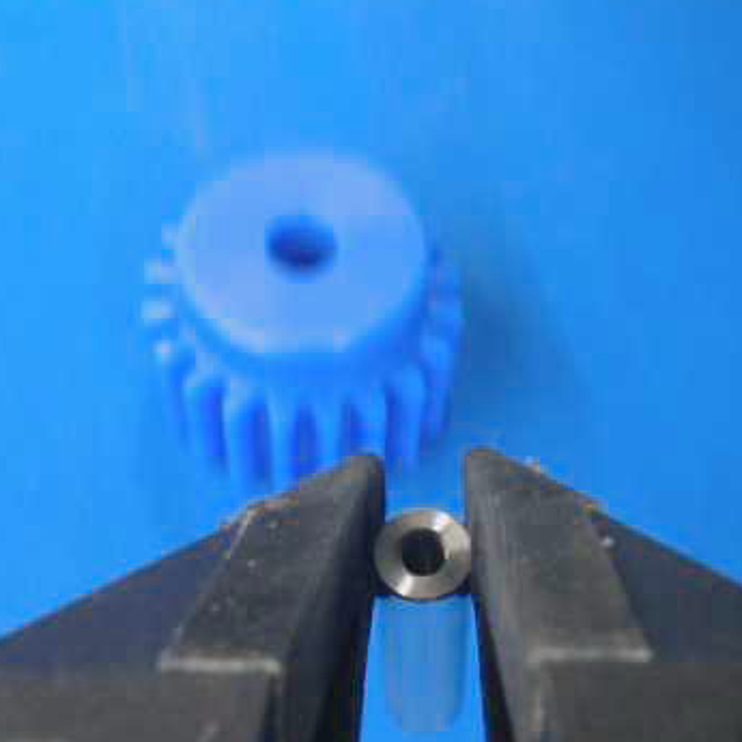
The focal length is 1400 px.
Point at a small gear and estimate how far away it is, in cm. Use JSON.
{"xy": [300, 315], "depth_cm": 25.7}
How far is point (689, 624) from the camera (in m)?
0.093
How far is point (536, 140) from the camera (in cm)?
34.5
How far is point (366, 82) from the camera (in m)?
0.353
